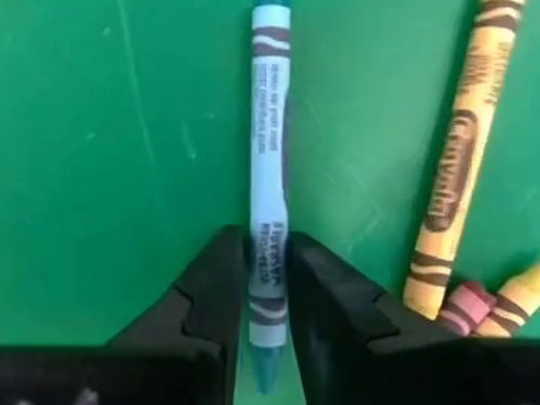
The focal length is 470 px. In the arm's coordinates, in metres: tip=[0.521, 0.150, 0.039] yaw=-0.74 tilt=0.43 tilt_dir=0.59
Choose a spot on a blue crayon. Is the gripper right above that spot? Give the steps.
Blue crayon: at (268, 130)
Going straight down, the gripper lands at: (258, 253)
Error right in the picture: about 0.001 m
Error up in the picture: about 0.028 m
Picture right, in the arm's axes = (cos(yaw), sin(yaw)) = (cos(-0.74), sin(-0.74)) = (0.738, -0.674)
Picture up, in the arm's axes = (-sin(yaw), cos(yaw)) = (0.674, 0.738)
Move = error right * picture right + error up * picture up = 0.001 * (0.738, -0.674) + 0.028 * (0.674, 0.738) = (0.020, 0.020) m
Target = tip + move = (0.521, 0.150) + (0.020, 0.020) = (0.541, 0.170) m
Length of the move = sqrt(0.020^2 + 0.020^2) = 0.028 m
Lined up (within 0.02 m)? 0.028 >= 0.02, so no
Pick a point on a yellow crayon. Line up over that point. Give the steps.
Yellow crayon: at (466, 130)
Going straight down, the gripper lands at: (258, 253)
Error right in the picture: about 0.046 m
Error up in the picture: about 0.028 m
Picture right, in the arm's axes = (cos(yaw), sin(yaw)) = (cos(-0.74), sin(-0.74)) = (0.738, -0.674)
Picture up, in the arm's axes = (-sin(yaw), cos(yaw)) = (0.674, 0.738)
Move = error right * picture right + error up * picture up = 0.046 * (0.738, -0.674) + 0.028 * (0.674, 0.738) = (0.053, -0.010) m
Target = tip + move = (0.521, 0.150) + (0.053, -0.010) = (0.574, 0.140) m
Length of the move = sqrt(0.053^2 + (-0.010)^2) = 0.054 m
Lined up before moving (within 0.02 m)? 0.054 >= 0.02, so no
